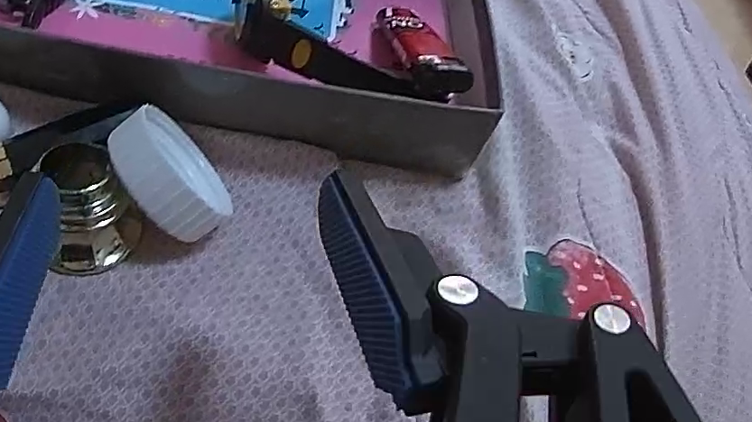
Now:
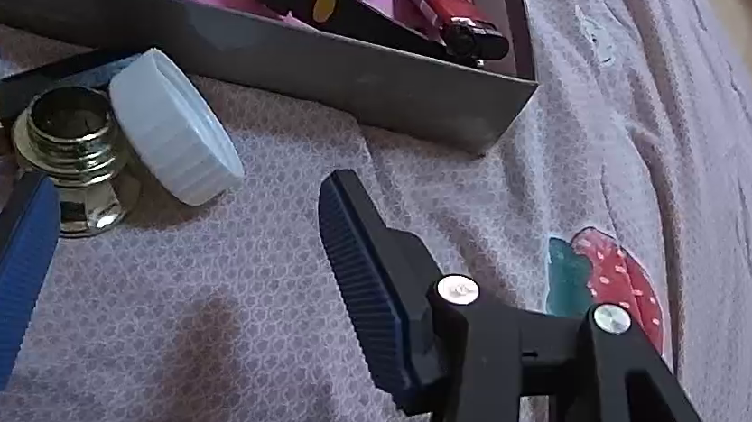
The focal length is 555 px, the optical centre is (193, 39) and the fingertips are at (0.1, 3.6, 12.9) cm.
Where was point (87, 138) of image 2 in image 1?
[90, 188]
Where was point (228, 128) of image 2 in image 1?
[219, 169]
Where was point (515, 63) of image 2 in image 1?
[485, 92]
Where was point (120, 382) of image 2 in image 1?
[130, 399]
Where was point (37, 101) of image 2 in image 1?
[45, 156]
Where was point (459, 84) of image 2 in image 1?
[428, 118]
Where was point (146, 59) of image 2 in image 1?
[140, 114]
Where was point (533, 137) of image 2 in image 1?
[507, 158]
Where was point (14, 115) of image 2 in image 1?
[26, 170]
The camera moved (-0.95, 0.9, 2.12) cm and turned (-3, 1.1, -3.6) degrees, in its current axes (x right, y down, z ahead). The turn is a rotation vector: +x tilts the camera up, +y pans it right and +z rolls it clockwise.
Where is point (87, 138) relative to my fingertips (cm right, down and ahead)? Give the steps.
Match in image 1: (90, 188)
Lens distortion: too large to triangulate
Estimated depth ≈ 15.5 cm
Right of the camera = (x − centre x) × depth / focal length = (87 − 193) × 15.5 / 555 = -3.0 cm
Down from the camera = (y − centre y) × depth / focal length = (138 − 39) × 15.5 / 555 = 2.8 cm
Offset = (right, down, depth) − fingertips = (-3.0, 2.8, 15.5) − (0.1, 3.6, 12.9) = (-3.1, -0.8, 2.6) cm
Between the fingers? no
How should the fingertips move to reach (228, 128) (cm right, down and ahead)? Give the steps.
Match in image 1: (219, 169)
Lens distortion: small
Corrected for the turn = (219, 169) rotated by (3, -1.1, 3.6) degrees = (201, 140)
Shift in x = 201 − 228 = -27 px
Pixels from centre = 201 − 193 = 8 px
Depth = (focal length × move right − pixels from centre × move ahead) / shift = (555 × (-0.95) − 8 × 2.12) / (-27) = (-527.25 − 16.96) / (-27) = -544.21 / (-27) = 20.2 cm
Right of the camera = (x − centre x) × depth / focal length = (228 − 193) × 20.2 / 555 = 1.3 cm
Down from the camera = (y − centre y) × depth / focal length = (128 − 39) × 20.2 / 555 = 3.2 cm
Offset = (right, down, depth) − fingertips = (1.3, 3.2, 20.2) − (0.1, 3.6, 12.9) = (1.2, -0.4, 7.3) cm
Between the fingers? no
